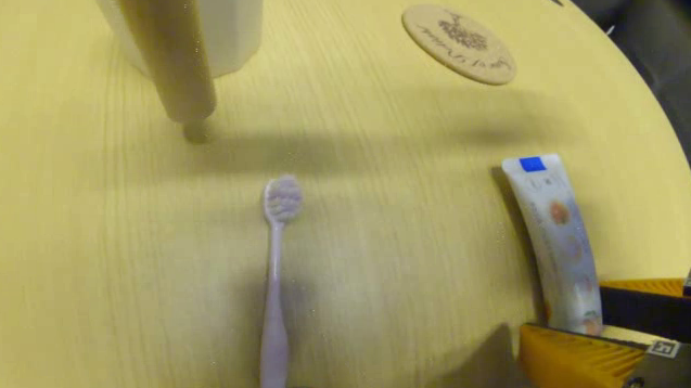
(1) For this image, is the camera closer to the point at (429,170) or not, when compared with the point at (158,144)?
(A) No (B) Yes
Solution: A
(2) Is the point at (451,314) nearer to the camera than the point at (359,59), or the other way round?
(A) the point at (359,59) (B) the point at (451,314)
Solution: B
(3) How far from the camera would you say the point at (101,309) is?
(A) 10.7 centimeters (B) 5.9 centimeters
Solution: A
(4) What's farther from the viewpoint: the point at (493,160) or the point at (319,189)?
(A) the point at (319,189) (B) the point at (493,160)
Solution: B
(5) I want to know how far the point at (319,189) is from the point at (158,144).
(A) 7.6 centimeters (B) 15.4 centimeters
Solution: A
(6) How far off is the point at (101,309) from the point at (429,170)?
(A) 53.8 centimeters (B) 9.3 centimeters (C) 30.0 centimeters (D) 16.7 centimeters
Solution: D
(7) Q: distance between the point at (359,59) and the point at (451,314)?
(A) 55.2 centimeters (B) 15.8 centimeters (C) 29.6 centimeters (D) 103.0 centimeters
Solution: B
